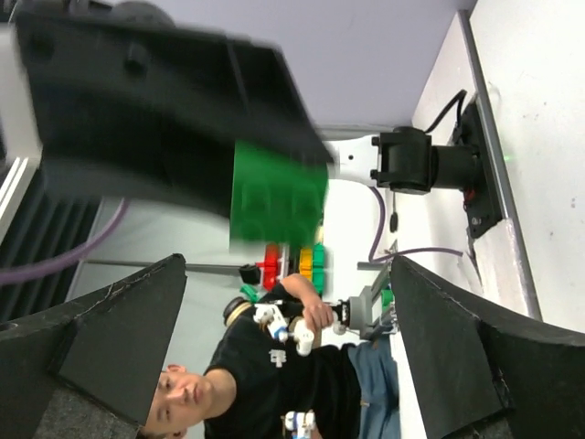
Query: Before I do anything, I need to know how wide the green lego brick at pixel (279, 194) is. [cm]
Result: roughly 3.2 cm
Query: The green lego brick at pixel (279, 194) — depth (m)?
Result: roughly 0.125 m
